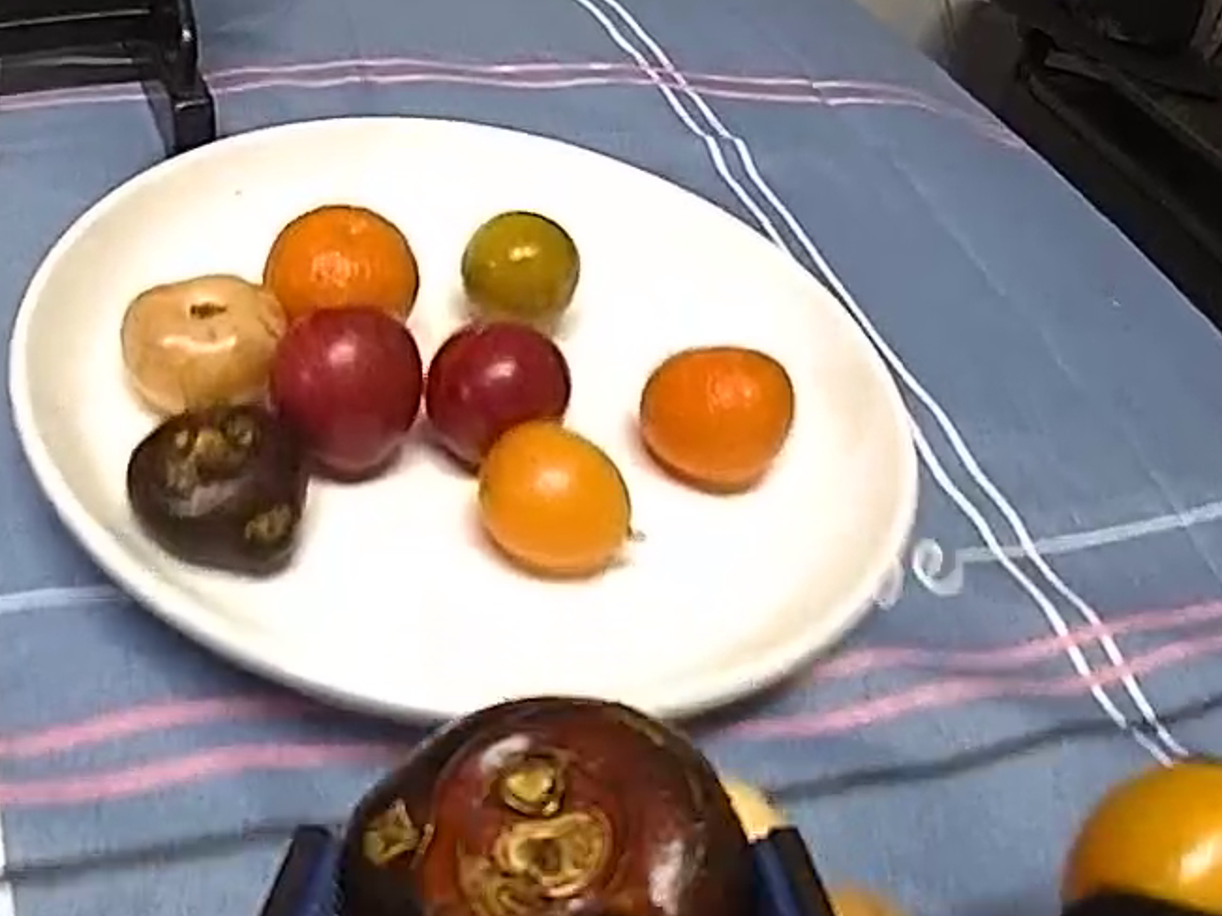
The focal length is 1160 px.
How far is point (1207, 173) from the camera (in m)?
1.010
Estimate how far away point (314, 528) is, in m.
0.293
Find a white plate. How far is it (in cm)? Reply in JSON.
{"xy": [391, 609], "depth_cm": 28.0}
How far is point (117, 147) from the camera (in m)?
0.412
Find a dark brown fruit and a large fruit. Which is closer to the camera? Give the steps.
Dark brown fruit: pixel (214, 481), depth ≈ 26.2 cm
Large fruit: pixel (496, 380), depth ≈ 29.7 cm
Depths: 26.2 < 29.7
Closer to the camera: dark brown fruit
